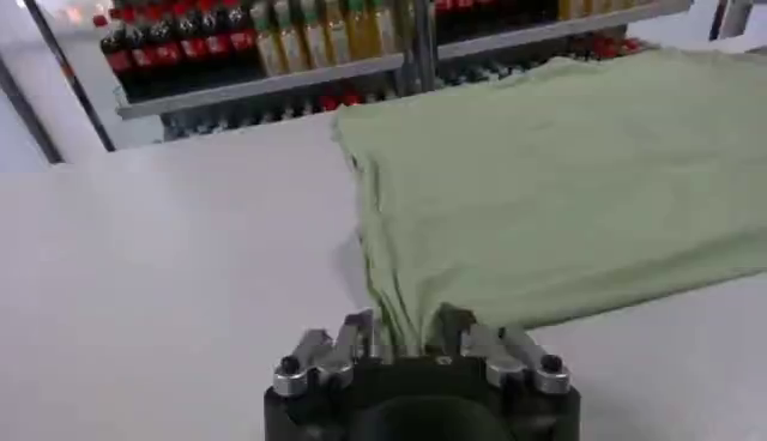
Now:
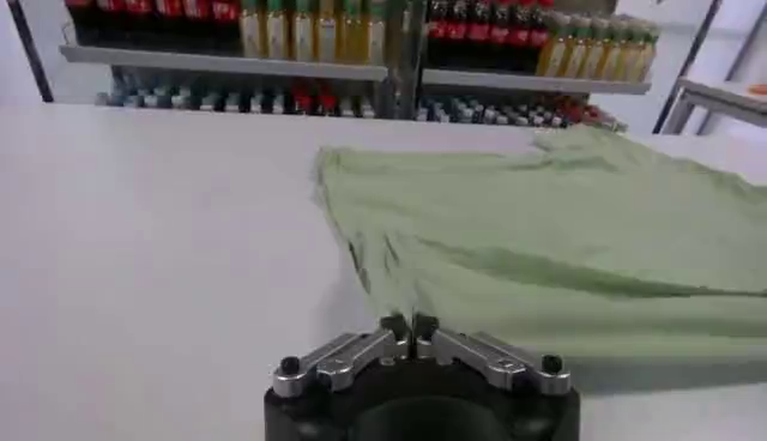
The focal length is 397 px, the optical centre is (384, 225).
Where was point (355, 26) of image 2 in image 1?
[363, 21]
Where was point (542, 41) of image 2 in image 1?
out of view
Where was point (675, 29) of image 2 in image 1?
out of view
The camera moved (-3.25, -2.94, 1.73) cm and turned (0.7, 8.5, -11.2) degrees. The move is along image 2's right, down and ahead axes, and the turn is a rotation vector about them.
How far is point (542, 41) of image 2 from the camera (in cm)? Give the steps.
Same point in image 1: out of view, so can't triangulate
Estimated depth ≈ 130.0 cm
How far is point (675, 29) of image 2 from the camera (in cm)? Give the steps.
Same point in image 1: out of view, so can't triangulate
Estimated depth ≈ 201.4 cm
